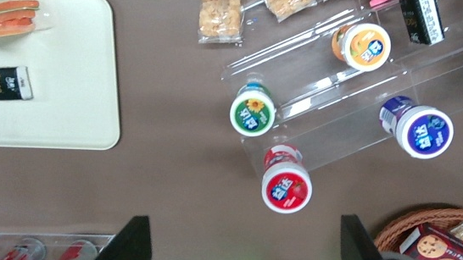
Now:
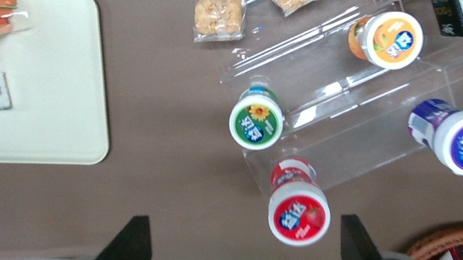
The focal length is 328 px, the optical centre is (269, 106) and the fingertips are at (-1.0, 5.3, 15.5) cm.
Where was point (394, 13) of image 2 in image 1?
[368, 24]
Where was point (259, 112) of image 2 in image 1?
[255, 105]
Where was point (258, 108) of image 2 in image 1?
[254, 101]
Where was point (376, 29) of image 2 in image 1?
[352, 38]
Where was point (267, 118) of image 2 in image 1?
[262, 110]
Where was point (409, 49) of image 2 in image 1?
[379, 55]
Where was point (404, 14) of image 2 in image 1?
[375, 26]
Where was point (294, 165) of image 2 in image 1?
[284, 149]
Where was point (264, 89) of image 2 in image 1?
[259, 85]
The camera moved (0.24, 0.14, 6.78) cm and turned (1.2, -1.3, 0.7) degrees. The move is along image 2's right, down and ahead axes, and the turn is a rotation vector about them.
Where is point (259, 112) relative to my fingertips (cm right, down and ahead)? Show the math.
Same point in image 1: (255, 105)
Lens distortion: small
Without the rotation = (255, 105) rotated by (-1.2, 1.3, -0.7) degrees = (262, 112)
Shift in x = 262 - 259 = 3 px, too small to triangulate
Depth by eye: about 32.8 cm
Right of the camera = (x - centre x) * depth / focal length = (259 - 269) * 32.8 / 328 = -1.0 cm
Down from the camera = (y - centre y) * depth / focal length = (112 - 106) * 32.8 / 328 = 0.6 cm
Offset = (right, down, depth) - fingertips = (-1.0, 0.6, 32.8) - (-1.0, 5.3, 15.5) = (0.0, -4.7, 17.3) cm
Between the fingers? no
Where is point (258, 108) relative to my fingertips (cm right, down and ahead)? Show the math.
Same point in image 1: (254, 101)
Lens distortion: small
Without the rotation = (254, 101) rotated by (-1.2, 1.3, -0.7) degrees = (261, 108)
Shift in x = 261 - 258 = 3 px, too small to triangulate
Depth by eye: about 32.7 cm
Right of the camera = (x - centre x) * depth / focal length = (258 - 269) * 32.7 / 328 = -1.1 cm
Down from the camera = (y - centre y) * depth / focal length = (108 - 106) * 32.7 / 328 = 0.2 cm
Offset = (right, down, depth) - fingertips = (-1.1, 0.2, 32.7) - (-1.0, 5.3, 15.5) = (-0.1, -5.1, 17.2) cm
Between the fingers? no
